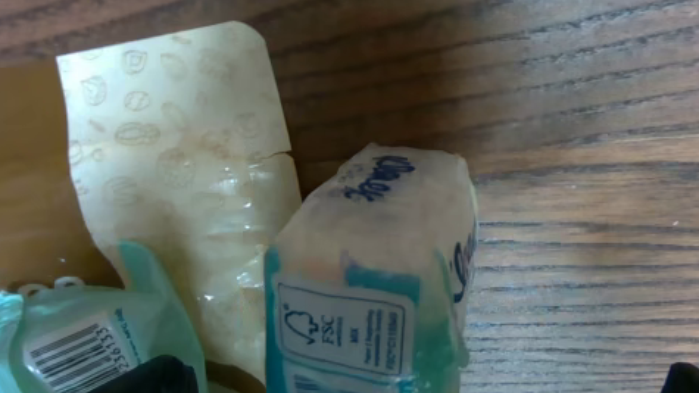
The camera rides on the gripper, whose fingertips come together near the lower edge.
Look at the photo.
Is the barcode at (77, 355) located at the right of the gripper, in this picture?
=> No.
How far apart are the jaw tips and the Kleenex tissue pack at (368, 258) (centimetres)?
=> 4.7 centimetres.
